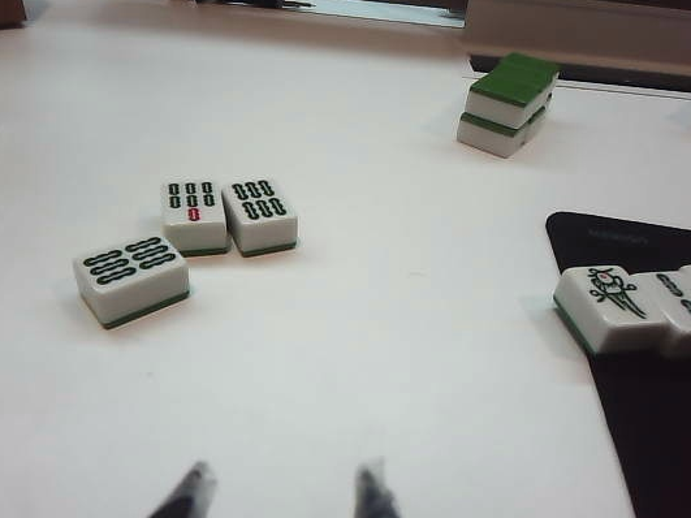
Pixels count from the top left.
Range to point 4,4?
Approx. 56.1 cm.
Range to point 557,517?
Approx. 22.3 cm.
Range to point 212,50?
Approx. 58.4 cm.
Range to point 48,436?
Approx. 22.9 cm.
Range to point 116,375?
Approx. 25.5 cm.
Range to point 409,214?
Approx. 38.0 cm.
